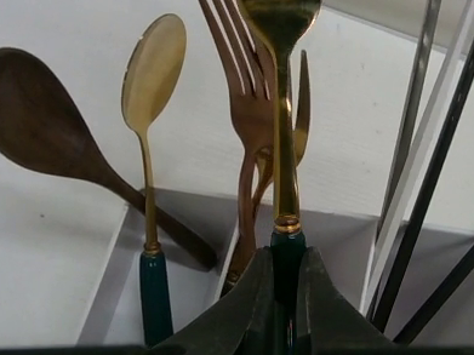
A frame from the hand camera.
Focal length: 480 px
Horizontally in the photo, is the path from the thin chopstick located at column 464, row 261 to the spoon located at column 24, row 112 to the right or to the left?
1) left 2) right
1

If the robot picked up the thin chopstick located at column 464, row 261, which way would it have to carry it in the image to reach the spoon located at column 24, row 112, down or up?
1) up 2) down
1

